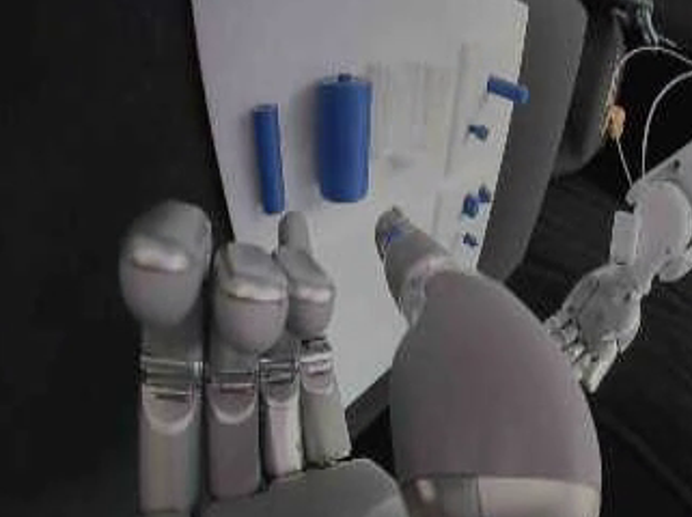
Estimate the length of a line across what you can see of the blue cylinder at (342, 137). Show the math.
True size ≈ 2.9 cm
Edge pixels: (317, 137), (369, 137)
Size in pixels = 369 - 317 = 52 px
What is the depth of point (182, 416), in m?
0.07
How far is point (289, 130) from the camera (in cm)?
15.8
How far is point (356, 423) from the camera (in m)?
0.43
